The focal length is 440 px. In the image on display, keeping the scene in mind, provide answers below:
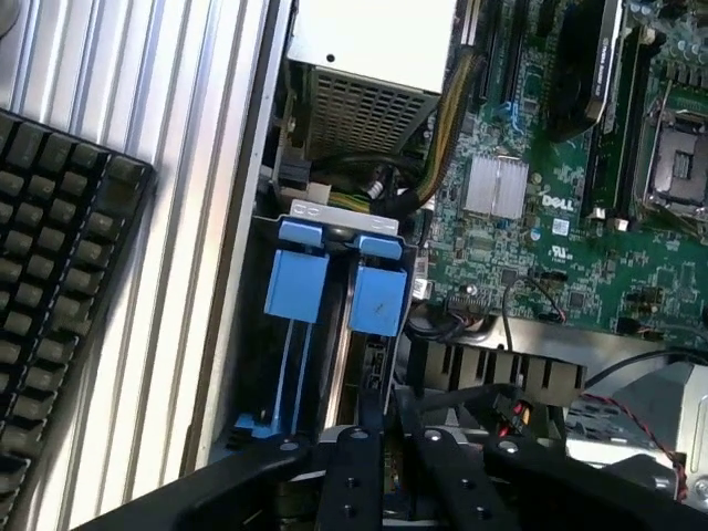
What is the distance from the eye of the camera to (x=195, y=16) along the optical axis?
1.084 feet

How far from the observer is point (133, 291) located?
0.321 metres

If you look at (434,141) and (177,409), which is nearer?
(434,141)

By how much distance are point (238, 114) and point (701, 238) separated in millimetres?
384

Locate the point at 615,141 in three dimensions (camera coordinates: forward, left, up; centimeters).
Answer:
(31.8, -19.4, 9.6)

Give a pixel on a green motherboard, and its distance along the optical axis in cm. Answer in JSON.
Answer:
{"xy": [553, 220], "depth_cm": 33.6}

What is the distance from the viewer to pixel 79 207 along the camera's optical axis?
285 mm

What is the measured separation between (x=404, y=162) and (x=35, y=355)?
0.266m

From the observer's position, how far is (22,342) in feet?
0.926

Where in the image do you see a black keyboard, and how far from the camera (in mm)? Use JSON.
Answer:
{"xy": [55, 299], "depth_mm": 288}

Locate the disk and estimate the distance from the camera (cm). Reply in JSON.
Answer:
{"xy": [376, 295], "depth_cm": 17.9}

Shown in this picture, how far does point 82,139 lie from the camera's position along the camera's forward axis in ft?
0.980

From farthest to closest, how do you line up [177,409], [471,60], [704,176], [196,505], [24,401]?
[704,176]
[177,409]
[24,401]
[471,60]
[196,505]

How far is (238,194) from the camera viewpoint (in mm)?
160

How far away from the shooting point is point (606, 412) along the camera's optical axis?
31.8cm

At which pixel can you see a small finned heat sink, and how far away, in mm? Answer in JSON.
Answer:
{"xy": [496, 184], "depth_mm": 322}

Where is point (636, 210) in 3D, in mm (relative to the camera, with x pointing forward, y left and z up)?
(344, -226, 48)

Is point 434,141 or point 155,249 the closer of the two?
point 434,141

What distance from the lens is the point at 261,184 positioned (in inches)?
7.00

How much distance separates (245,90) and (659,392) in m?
0.358

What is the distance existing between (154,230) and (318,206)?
0.653 feet
